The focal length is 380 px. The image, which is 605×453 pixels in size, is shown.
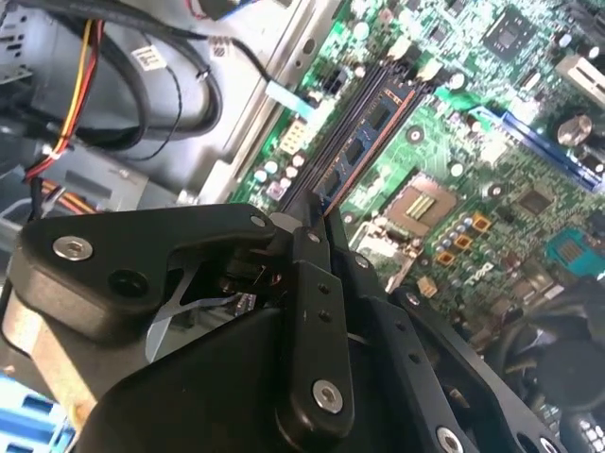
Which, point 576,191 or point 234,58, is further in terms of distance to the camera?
point 576,191

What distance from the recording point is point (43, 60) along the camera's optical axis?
0.759 feet

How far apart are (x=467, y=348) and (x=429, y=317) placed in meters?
0.013

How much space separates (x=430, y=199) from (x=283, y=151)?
109 mm

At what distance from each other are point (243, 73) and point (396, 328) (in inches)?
7.88

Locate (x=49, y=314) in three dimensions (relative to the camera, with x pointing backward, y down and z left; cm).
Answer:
(-6.5, 1.6, 4.4)

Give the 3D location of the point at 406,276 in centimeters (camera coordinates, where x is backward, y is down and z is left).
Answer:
(-30.3, 4.1, -8.5)

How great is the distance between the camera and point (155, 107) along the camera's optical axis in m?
0.247

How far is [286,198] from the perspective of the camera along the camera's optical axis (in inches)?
10.24

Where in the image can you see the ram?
(371, 127)

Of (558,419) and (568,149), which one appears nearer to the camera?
(558,419)

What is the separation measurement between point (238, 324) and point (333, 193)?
92 mm

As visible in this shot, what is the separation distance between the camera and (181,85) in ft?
0.788

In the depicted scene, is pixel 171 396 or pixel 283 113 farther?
pixel 283 113

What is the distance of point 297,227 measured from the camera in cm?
12.9

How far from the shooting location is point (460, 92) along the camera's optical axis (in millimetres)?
226

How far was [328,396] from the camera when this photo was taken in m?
0.062

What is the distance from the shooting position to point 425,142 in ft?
0.796
